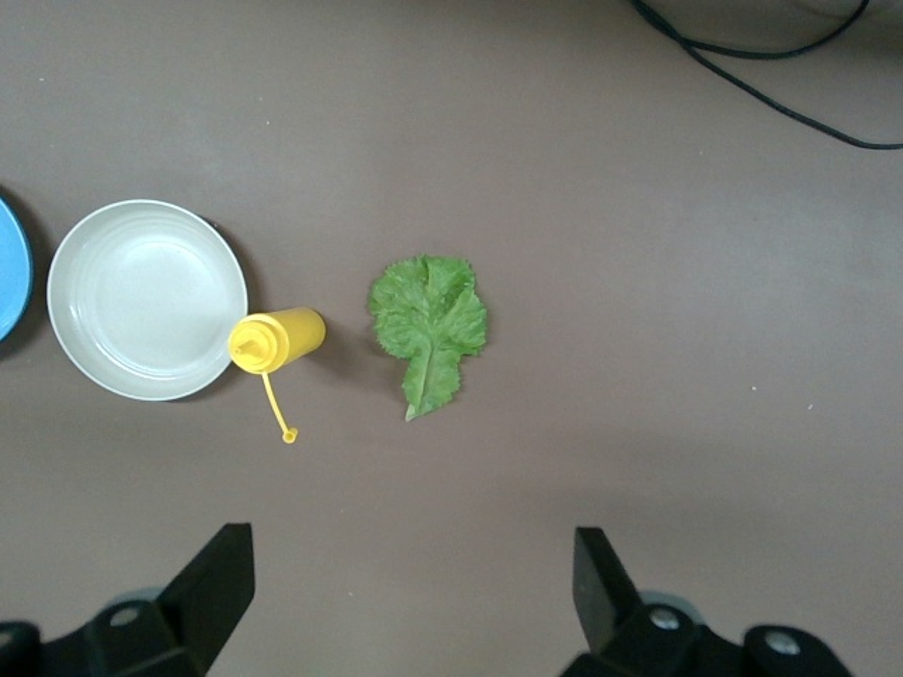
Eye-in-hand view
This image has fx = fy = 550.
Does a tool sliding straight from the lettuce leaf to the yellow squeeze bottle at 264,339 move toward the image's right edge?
no
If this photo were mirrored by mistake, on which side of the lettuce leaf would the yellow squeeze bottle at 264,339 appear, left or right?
right
